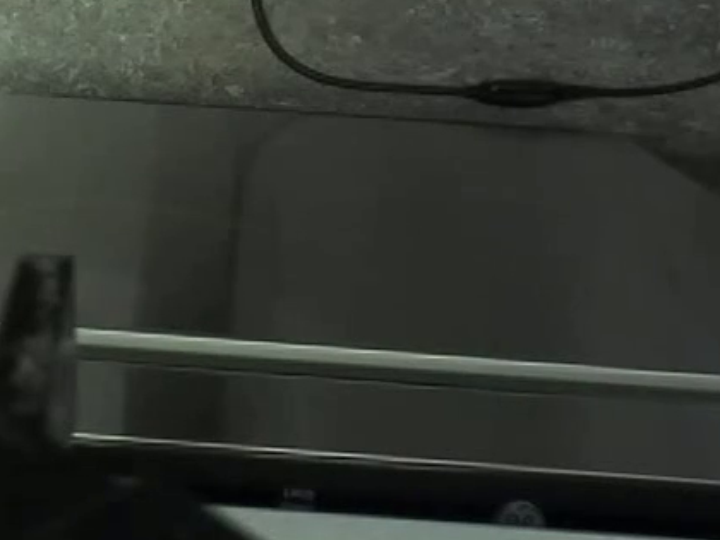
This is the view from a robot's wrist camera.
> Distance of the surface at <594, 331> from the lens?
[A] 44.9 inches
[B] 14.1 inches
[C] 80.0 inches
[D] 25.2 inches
[D] 25.2 inches
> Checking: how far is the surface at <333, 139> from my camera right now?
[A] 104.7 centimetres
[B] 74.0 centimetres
[A] 104.7 centimetres
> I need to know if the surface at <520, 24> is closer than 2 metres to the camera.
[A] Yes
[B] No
[A] Yes
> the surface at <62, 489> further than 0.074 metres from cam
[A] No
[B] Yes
[B] Yes
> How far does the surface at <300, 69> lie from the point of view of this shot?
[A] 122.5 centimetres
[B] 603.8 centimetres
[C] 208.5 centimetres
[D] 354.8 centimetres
[A] 122.5 centimetres
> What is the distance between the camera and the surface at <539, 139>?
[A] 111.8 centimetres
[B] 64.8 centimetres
[A] 111.8 centimetres
